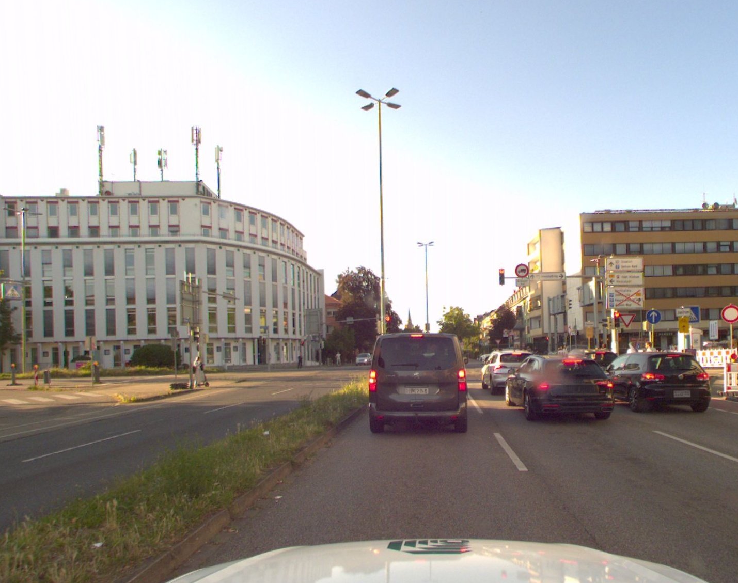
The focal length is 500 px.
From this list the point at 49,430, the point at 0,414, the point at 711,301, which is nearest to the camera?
the point at 49,430

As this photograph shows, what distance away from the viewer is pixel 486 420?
1054cm

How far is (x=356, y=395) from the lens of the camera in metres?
14.2

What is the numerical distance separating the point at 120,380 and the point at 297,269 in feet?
137

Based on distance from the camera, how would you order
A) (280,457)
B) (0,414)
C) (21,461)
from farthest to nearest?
(0,414) → (21,461) → (280,457)

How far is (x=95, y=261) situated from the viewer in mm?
65129

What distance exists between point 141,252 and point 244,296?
41.7ft

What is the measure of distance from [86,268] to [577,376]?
67110 millimetres

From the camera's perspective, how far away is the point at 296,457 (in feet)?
22.0

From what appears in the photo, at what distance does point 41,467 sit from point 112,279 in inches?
2466

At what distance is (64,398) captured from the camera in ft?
84.2

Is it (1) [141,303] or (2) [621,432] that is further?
(1) [141,303]

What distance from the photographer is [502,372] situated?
53.4 feet

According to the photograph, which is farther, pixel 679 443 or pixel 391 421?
pixel 391 421

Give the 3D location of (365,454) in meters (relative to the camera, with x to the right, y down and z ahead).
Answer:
(-0.03, 2.43, 7.38)

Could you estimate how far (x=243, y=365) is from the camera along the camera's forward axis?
68.1 meters

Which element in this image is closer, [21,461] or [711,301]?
[21,461]

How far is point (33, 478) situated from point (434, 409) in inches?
232

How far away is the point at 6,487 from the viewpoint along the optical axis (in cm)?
645

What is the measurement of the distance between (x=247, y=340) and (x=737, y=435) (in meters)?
65.3

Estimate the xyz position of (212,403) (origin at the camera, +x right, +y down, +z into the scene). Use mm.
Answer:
(-5264, 3866, 17576)

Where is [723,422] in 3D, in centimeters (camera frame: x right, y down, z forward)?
(728, 261, 928)

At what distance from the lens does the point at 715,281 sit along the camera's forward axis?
59.2m
